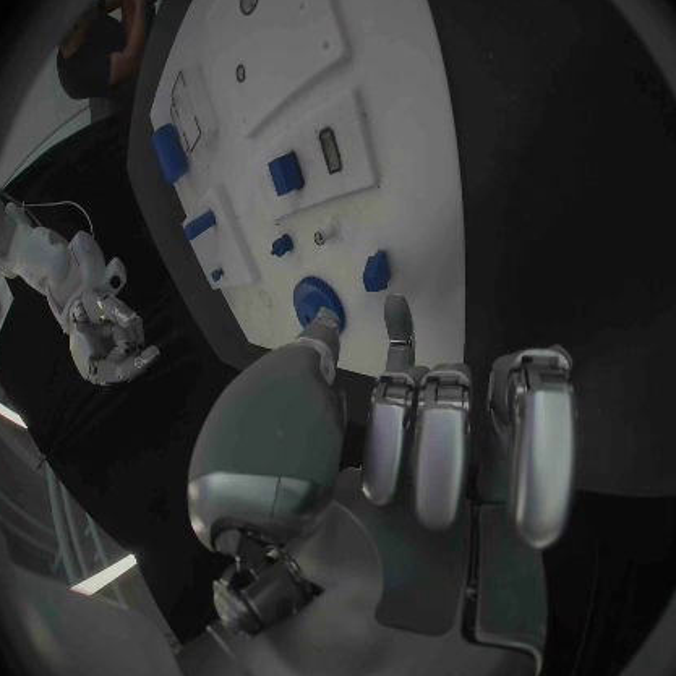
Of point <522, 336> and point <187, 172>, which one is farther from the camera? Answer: point <187, 172>
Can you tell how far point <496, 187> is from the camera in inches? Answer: 3.7 inches
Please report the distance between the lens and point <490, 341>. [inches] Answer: 5.7 inches
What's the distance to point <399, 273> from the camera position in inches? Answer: 6.2 inches
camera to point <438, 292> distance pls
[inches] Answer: 5.8 inches
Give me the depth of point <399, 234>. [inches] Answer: 5.5 inches
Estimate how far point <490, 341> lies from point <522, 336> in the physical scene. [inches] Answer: 1.0 inches
